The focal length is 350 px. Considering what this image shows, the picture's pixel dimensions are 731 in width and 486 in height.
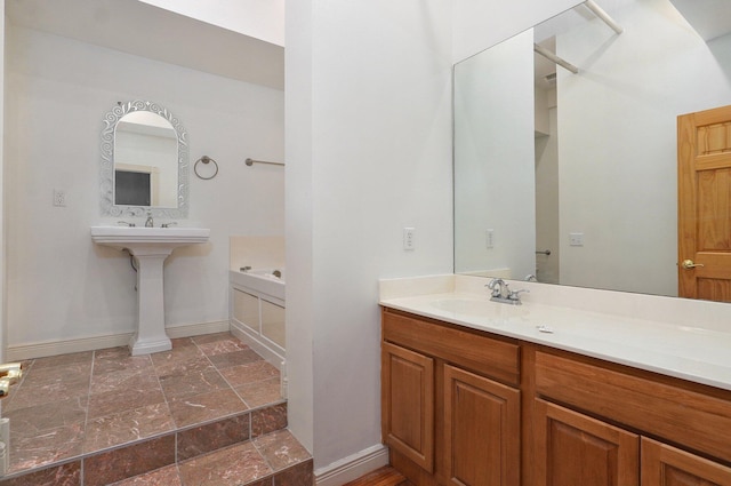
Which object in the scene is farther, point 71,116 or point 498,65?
point 71,116

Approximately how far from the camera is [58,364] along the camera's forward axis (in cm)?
240

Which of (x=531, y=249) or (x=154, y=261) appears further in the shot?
(x=154, y=261)

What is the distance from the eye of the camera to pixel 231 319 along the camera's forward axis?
327 centimetres

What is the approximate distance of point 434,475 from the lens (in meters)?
1.48

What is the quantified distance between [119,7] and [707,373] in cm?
337

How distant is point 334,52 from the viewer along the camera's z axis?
5.20 feet

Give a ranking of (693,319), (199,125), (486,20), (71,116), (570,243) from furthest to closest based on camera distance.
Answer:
1. (199,125)
2. (71,116)
3. (486,20)
4. (570,243)
5. (693,319)

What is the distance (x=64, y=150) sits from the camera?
2.60 m

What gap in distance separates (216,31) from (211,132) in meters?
0.90

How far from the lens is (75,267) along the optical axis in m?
2.66

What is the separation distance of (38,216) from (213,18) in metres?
1.90

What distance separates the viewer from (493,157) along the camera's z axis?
1967 mm

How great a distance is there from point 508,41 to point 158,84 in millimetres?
2763

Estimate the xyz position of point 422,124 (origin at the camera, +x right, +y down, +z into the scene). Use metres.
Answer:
(0.31, -0.65, 1.91)

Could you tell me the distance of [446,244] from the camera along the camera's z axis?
6.63ft

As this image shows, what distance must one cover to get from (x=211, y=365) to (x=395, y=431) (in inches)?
55.4

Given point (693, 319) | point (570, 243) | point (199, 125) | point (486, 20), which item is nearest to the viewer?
point (693, 319)

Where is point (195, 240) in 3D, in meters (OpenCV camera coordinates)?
(-1.31, -0.02, 2.70)

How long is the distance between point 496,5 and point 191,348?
3.09 meters

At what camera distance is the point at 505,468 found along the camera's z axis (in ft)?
3.91

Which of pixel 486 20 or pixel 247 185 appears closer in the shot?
pixel 486 20

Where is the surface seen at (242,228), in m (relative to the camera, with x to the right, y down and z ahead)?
(-1.19, -0.14, 3.38)
